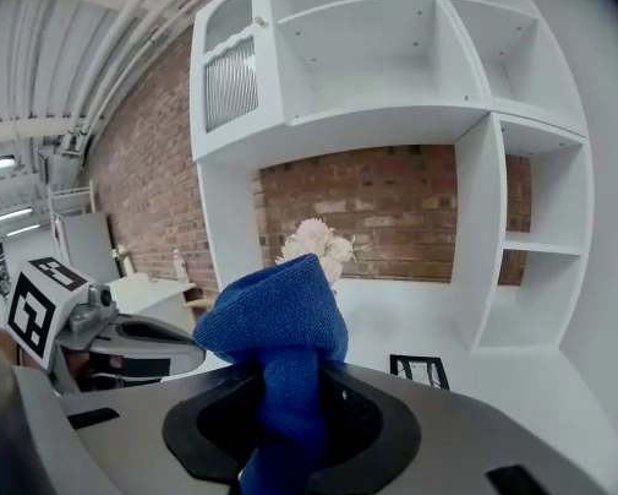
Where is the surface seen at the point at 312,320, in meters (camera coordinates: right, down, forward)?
(0.002, 0.037, 0.089)

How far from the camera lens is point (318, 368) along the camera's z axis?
0.08m

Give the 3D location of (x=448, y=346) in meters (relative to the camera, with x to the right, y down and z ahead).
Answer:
(0.337, 0.222, 0.348)

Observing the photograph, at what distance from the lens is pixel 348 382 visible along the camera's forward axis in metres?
0.07

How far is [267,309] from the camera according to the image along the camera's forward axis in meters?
0.08

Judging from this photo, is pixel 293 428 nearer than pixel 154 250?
Yes

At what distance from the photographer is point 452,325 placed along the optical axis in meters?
0.42

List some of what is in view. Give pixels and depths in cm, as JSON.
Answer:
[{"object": "blue cloth", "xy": [278, 326], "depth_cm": 8.1}]

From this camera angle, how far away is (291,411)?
0.230ft

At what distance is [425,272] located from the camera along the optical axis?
1.982 feet

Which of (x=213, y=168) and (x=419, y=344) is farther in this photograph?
(x=213, y=168)

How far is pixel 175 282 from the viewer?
1034mm

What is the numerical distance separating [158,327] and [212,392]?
0.514ft

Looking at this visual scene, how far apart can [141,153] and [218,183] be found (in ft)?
3.92

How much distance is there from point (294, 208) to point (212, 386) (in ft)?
2.28

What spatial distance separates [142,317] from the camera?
0.493 feet

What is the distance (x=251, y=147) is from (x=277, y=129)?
0.375ft

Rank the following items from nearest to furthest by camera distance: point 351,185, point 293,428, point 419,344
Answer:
point 293,428, point 419,344, point 351,185
